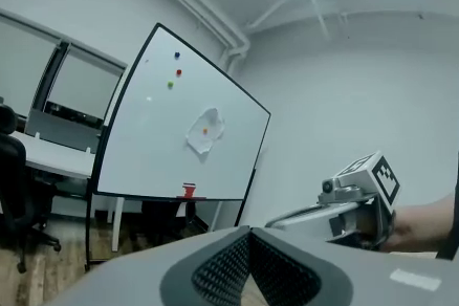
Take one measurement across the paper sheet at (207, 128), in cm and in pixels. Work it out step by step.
Actual size ≈ 28.9 cm
Edge pixels: (192, 148), (219, 114)
Size in pixels = sqrt((219 - 192)^2 + (148 - 114)^2) = 43 px
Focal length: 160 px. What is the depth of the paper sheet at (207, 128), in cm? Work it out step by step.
Distance from the camera = focal length * actual size / size in pixels = 160 * 28.9 / 43 = 107.5 cm
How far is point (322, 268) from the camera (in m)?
0.057
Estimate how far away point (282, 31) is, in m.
2.238
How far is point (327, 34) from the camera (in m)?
1.703
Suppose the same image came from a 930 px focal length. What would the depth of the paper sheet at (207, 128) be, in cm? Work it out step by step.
Distance from the camera = focal length * actual size / size in pixels = 930 * 28.9 / 43 = 625.0 cm
